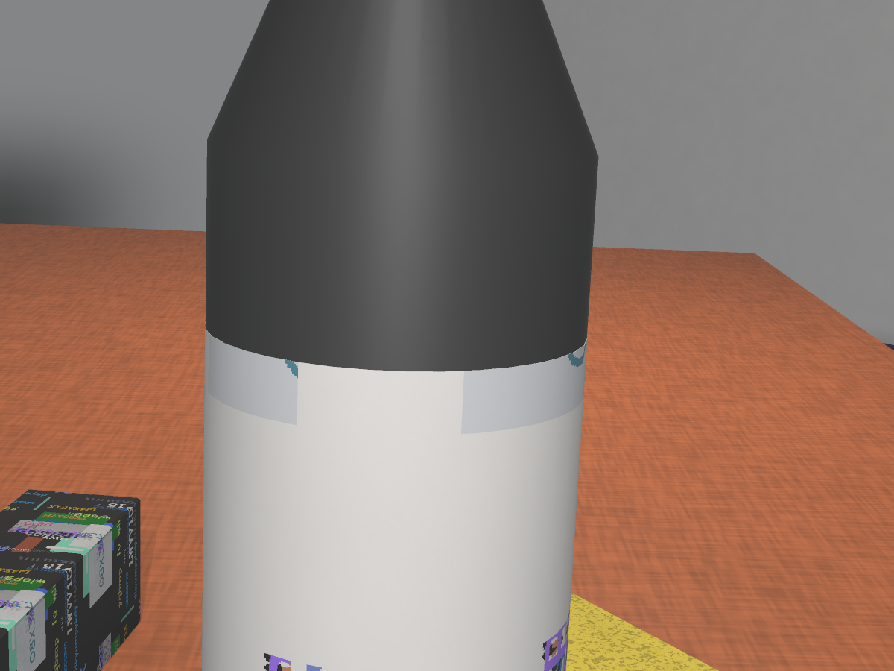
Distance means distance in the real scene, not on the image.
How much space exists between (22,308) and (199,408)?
29.4cm

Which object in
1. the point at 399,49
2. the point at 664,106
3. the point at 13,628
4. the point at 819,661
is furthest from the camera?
the point at 664,106

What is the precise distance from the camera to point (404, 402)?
10.31 inches

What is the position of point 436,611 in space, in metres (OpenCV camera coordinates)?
(-0.002, 0.050, 0.271)

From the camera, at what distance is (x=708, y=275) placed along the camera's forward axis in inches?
51.21

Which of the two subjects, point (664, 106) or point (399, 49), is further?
point (664, 106)

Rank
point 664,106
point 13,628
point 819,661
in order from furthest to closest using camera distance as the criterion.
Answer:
point 664,106
point 819,661
point 13,628

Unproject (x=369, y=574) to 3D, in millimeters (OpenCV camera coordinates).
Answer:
(-14, 43, 269)

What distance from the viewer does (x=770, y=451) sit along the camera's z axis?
765 mm

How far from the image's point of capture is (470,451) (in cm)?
26.7

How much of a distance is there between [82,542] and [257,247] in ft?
0.749

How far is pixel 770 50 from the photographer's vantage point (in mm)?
4202

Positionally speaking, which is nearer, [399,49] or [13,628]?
[399,49]

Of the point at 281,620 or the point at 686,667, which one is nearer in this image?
the point at 281,620

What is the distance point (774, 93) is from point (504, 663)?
4102 millimetres

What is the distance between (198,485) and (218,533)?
391 millimetres

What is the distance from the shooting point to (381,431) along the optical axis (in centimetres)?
26.3

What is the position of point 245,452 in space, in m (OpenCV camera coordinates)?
(-0.037, 0.022, 0.275)

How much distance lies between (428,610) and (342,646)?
1.7 cm

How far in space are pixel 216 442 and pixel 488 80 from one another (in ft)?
0.282

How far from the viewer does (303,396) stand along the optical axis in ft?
0.869

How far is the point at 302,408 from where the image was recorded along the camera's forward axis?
265 mm

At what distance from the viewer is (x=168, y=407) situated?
798mm
